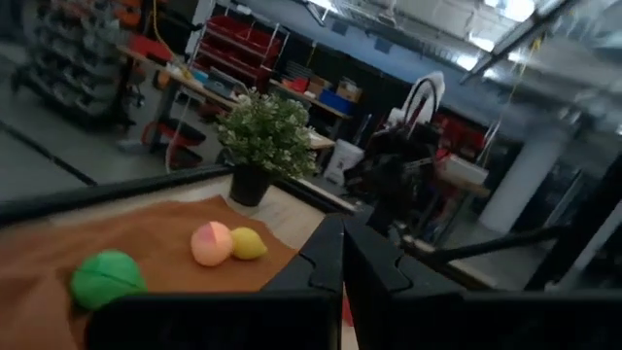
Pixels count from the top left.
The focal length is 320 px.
[request] If the lemon and the green fruit at (x=107, y=278) traded places in a tray, with the lemon moving to where the green fruit at (x=107, y=278) is, which way in the image would the lemon move, right or left?
[reply] left
[request] Seen from the reverse side of a transparent slide of this photo, which side of the green fruit at (x=107, y=278) is the lemon on: left or right?
[reply] left
[request] Suppose someone stood far beyond both objects, looking straight back toward the camera. Which would be farther from them, the lemon or the green fruit at (x=107, y=278)?
[reply] the green fruit
[request] If the lens is focused on the lemon, should I tell the photographer to turn the focus farther or nearer to sharpen the green fruit at (x=107, y=278)?
[reply] nearer
